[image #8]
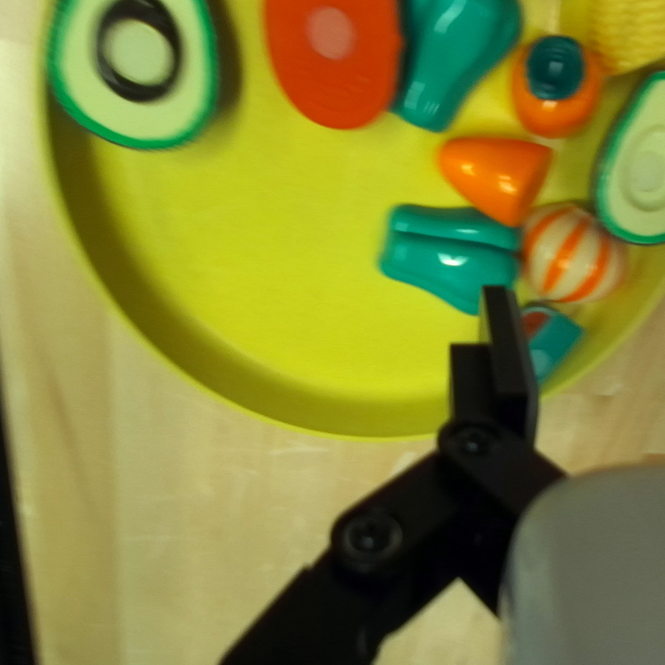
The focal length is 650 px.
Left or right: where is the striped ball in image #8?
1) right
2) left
1
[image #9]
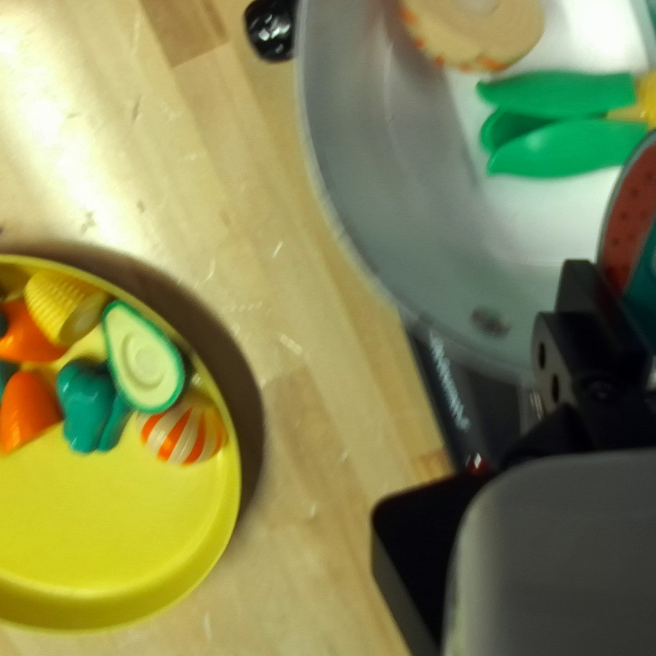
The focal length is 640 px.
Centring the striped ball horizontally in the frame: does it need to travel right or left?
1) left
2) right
2
